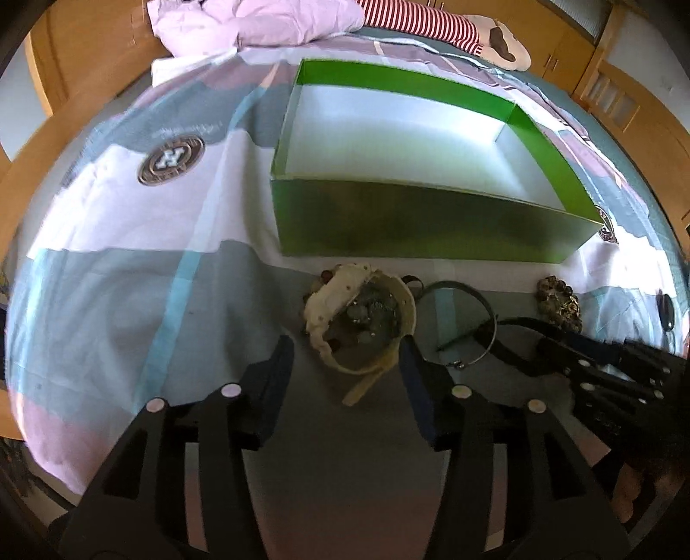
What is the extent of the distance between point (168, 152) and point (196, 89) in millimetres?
142

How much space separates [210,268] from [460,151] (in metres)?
0.285

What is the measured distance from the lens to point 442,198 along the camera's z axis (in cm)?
13.0

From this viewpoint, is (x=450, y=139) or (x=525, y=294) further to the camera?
(x=450, y=139)

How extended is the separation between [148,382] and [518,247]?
0.920ft

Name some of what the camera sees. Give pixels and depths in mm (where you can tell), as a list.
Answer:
- pink pillow [258,21]
- bedsheet [129,258]: 160 mm
- green open box [388,224]: 151 mm
- striped plush toy [431,21]
- thin dark hoop [469,323]

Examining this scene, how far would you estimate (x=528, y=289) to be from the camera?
0.189m

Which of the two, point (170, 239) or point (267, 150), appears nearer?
point (170, 239)

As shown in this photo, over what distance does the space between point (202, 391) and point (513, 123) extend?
419 mm

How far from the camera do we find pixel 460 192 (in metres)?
0.126

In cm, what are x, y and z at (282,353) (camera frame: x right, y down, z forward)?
(-2.5, 3.1, 9.9)

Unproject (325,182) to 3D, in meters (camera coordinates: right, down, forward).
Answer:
(-0.009, -0.043, 0.119)

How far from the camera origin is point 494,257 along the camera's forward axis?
0.628 feet

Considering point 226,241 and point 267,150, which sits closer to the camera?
point 226,241

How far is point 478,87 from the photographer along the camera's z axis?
0.420 meters

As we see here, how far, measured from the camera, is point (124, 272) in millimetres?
154

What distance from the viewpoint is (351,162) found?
22.7 centimetres

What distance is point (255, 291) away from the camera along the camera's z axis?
14.6cm
